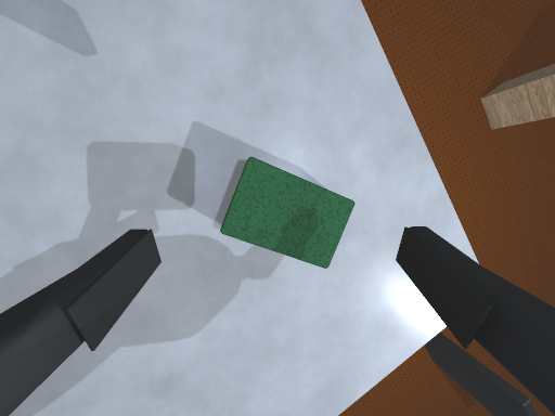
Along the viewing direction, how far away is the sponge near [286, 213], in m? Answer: 0.161 metres
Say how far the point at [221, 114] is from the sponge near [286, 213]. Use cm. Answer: 9.4 centimetres
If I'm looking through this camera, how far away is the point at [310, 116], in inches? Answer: 7.2 inches
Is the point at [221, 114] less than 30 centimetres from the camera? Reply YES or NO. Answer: YES
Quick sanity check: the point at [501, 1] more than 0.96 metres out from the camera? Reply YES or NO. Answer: YES
